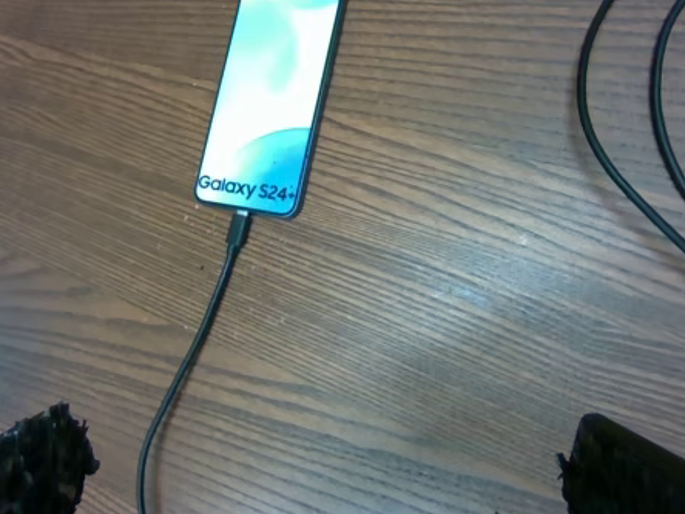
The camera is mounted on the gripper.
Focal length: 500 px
How much distance separates the camera from the spot at (x=497, y=165)? No need to be exact.
28 cm.

Which lies at a shorter distance from the camera: the spot at (x=494, y=193) or the spot at (x=79, y=471)?
The spot at (x=79, y=471).

How far is it from the spot at (x=492, y=31) over to the spot at (x=494, y=193)? No need to be exact.
10 cm.

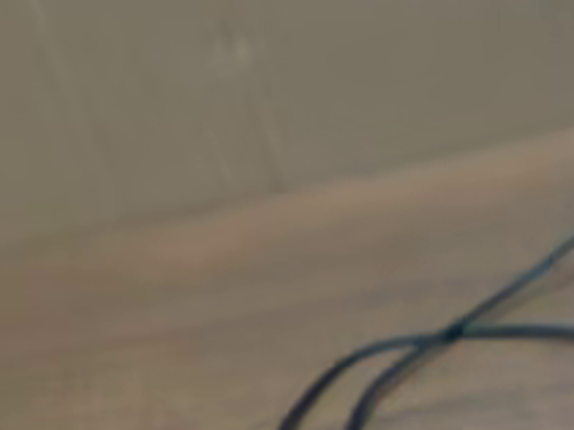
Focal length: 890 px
How much distance separates the camera from the spot at (x=357, y=224)? No need to be exact.
58 cm.

Which lies at a shorter distance from the camera: the spot at (x=36, y=194) or the spot at (x=126, y=306)?
The spot at (x=126, y=306).

How far is it from the spot at (x=542, y=104) over to the spot at (x=357, y=224)? No need to be exact.
15 cm.

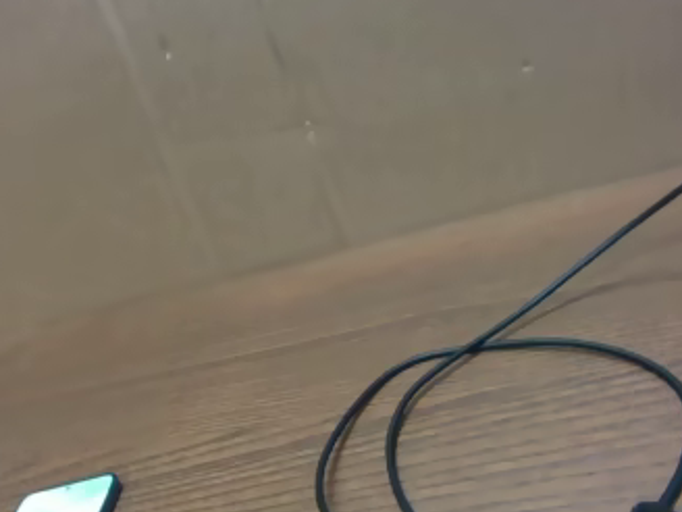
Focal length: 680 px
How much distance separates the camera from the spot at (x=462, y=375)? No need to be exact.
41 cm.

Which lies at a shorter distance from the camera: the spot at (x=138, y=417) or the spot at (x=481, y=92)?
The spot at (x=138, y=417).

How far is it from the spot at (x=373, y=371) over to the spot at (x=462, y=375)? No need to be exact.
6 cm.

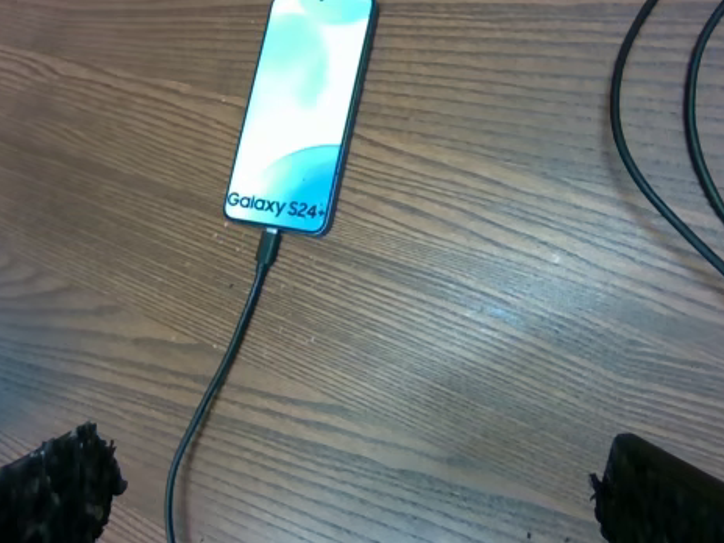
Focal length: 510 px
How much distance separates the camera from the spot at (x=589, y=481)? No need to be exact.
26 cm.

How far is it from the spot at (x=589, y=481) over to the spot at (x=507, y=251)? No need to be exact.
13 cm.

